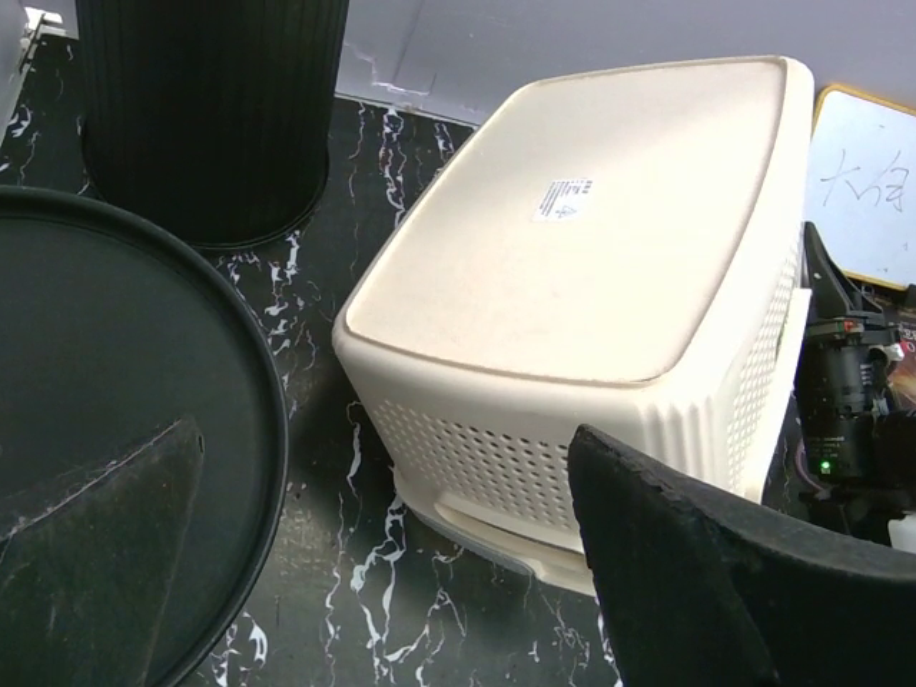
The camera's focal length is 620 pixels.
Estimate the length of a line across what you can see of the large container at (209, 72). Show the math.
Physical span ≈ 20.5 cm
Edges: (85, 124), (328, 124)
Span in pixels = 328 − 85 = 243 px
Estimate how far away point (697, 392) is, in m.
0.27
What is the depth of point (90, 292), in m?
0.27
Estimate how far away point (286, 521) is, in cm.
49.8
